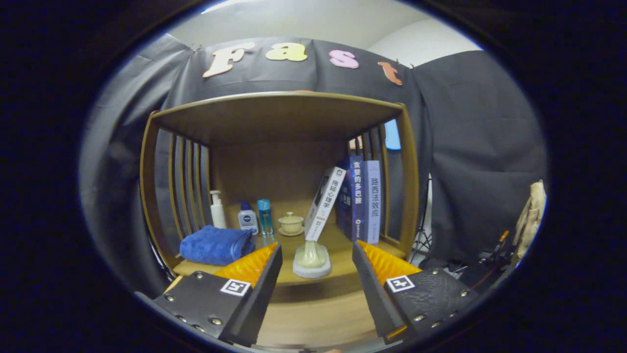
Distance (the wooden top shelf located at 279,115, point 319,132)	172 mm
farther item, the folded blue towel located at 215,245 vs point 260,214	point 260,214
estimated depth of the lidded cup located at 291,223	457 mm
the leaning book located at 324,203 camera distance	422 mm
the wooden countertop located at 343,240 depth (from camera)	422 mm
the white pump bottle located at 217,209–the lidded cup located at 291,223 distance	242 mm
